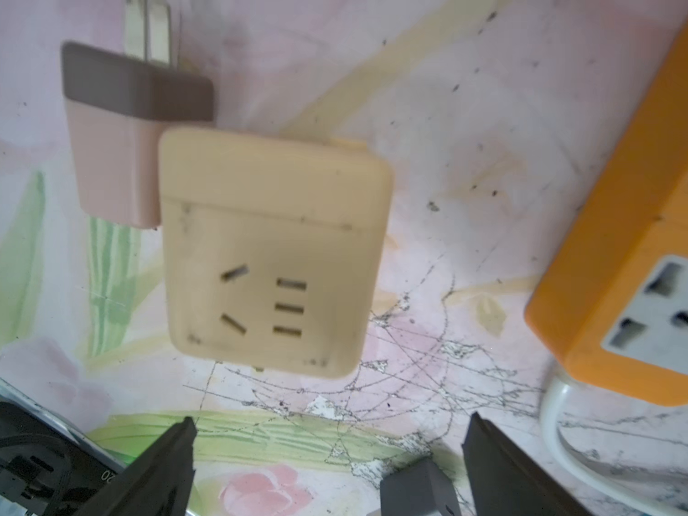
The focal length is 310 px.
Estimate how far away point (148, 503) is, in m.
0.079
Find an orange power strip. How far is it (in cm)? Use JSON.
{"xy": [638, 265], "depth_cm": 9.0}
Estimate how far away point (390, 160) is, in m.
0.116
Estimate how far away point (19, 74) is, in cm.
11.9
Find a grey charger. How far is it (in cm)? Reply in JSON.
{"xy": [421, 506], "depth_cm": 15.2}
